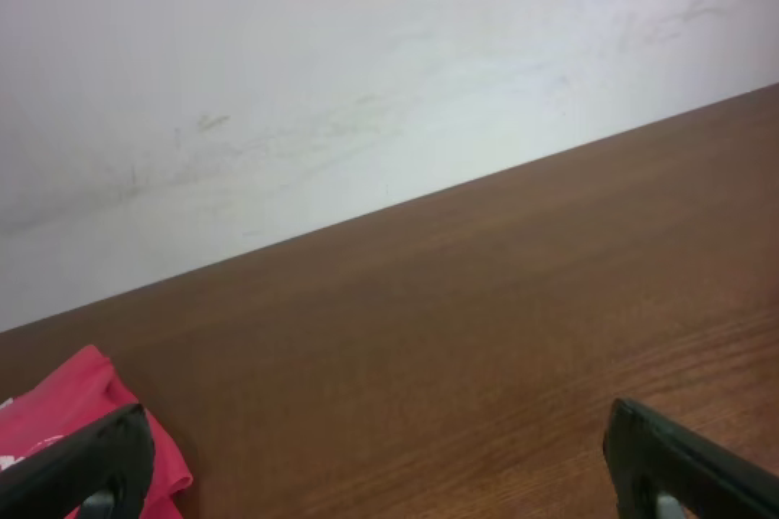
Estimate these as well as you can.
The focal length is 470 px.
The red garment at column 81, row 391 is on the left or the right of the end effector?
Left.
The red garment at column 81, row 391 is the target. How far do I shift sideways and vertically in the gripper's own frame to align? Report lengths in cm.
Left: 23.7 centimeters, then down: 18.1 centimeters.
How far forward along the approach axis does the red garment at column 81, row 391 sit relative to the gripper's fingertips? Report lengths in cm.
21.2 centimeters.
